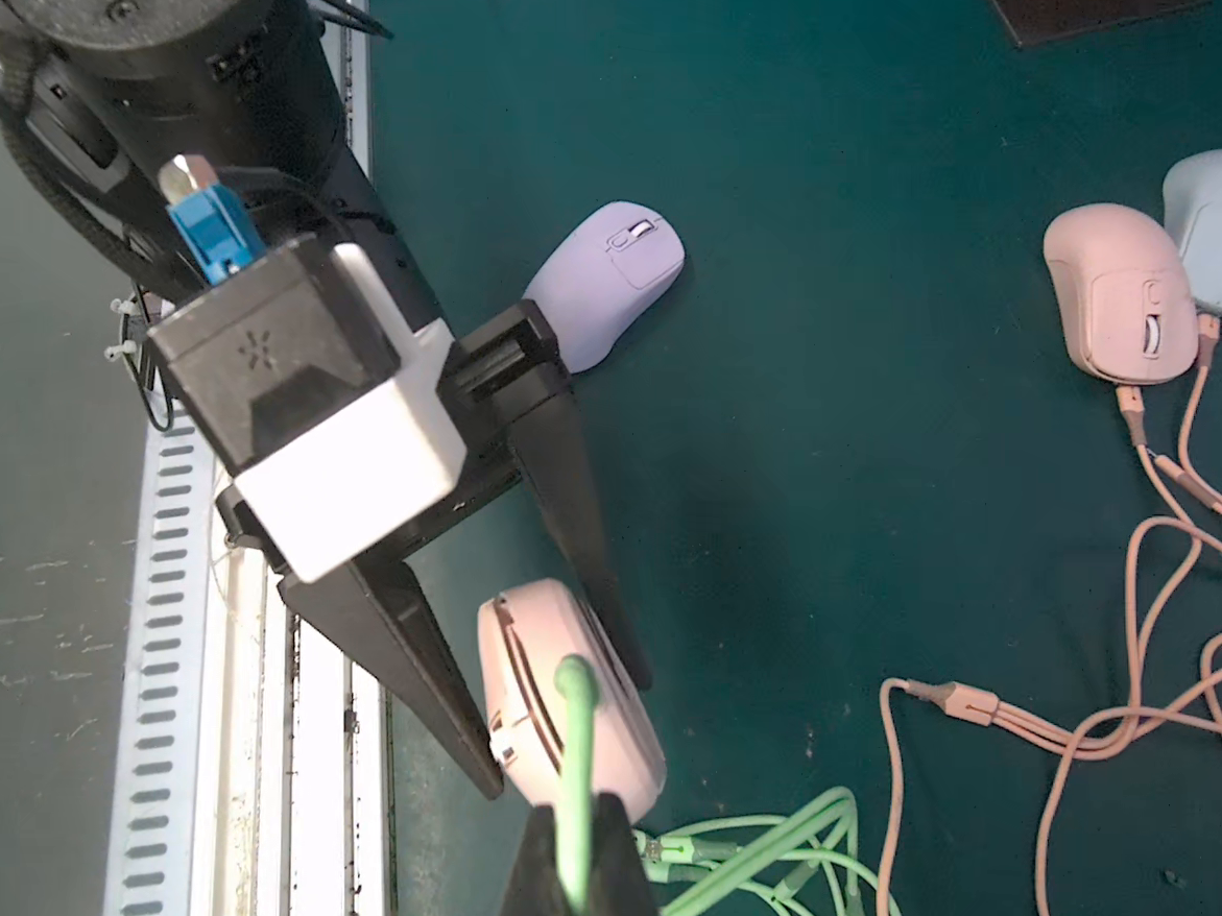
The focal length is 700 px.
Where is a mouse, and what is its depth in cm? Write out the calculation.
Pixel: (613, 267)
Endpoints: (561, 243), (639, 315)
Span in the image = √((639 - 561)² + (315 - 243)²) = 106 px
Actual span ≈ 5.9 cm
Depth = focal length · actual span / span in the image = 700 · 5.9 / 106 = 39.0 cm
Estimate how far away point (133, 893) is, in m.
0.328
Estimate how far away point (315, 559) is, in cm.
12.8
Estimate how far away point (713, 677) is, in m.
0.354
